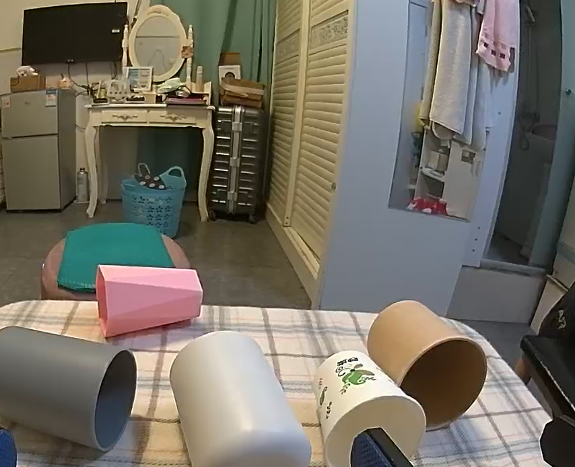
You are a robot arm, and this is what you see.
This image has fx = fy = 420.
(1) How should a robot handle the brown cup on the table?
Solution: It should grip the cup gently around its sides so that the cup is neither crushed nor sent rolling.
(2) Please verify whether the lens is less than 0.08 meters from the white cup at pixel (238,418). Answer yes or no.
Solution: No.
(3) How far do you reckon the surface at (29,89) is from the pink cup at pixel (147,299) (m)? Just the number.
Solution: 2.5
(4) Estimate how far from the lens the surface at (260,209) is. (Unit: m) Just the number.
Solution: 2.7
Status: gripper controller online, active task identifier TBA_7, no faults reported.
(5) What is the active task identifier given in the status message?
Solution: TBA_7
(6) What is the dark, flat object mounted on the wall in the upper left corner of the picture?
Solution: It is a flat-screen television.
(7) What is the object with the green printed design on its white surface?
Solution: It is a white cup lying on its side.
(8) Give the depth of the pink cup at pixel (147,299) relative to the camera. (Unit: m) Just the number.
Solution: 0.4
